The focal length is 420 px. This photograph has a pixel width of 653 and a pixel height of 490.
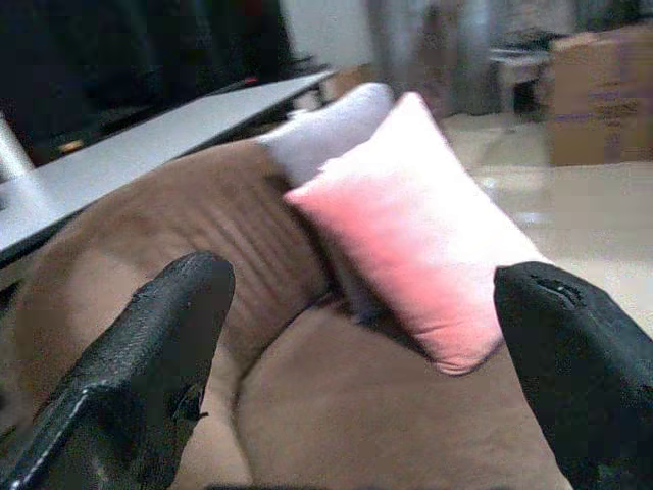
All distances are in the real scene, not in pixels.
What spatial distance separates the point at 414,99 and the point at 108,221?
21.90 inches

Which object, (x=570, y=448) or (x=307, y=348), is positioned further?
(x=307, y=348)

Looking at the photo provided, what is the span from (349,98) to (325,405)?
55.8cm

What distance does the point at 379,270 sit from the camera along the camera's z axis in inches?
24.72

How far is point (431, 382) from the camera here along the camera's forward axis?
2.016 ft

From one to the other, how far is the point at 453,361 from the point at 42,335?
539 mm

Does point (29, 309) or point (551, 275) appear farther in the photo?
point (29, 309)

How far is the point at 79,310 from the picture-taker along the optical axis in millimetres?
538

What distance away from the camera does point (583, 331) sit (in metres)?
0.070

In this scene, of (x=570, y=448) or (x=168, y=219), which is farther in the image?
(x=168, y=219)

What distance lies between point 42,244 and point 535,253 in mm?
826

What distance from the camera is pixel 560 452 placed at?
0.079 meters

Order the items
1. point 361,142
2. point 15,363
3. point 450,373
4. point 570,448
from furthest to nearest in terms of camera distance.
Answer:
point 361,142 → point 450,373 → point 15,363 → point 570,448

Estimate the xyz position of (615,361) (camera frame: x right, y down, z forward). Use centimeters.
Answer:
(4.4, 1.8, 6.4)

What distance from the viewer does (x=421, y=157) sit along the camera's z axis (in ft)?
2.155

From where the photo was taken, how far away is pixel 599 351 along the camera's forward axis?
66 mm

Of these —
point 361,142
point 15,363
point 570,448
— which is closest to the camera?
point 570,448

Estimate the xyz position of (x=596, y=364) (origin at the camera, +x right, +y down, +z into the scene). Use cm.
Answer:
(4.3, 1.9, 6.7)

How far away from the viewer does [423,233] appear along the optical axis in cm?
61.9

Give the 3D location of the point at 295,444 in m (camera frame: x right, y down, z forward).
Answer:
(-0.047, 0.285, 0.592)

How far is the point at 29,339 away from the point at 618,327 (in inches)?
23.61

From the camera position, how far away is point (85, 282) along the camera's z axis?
1.913 ft

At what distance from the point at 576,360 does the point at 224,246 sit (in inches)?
29.70
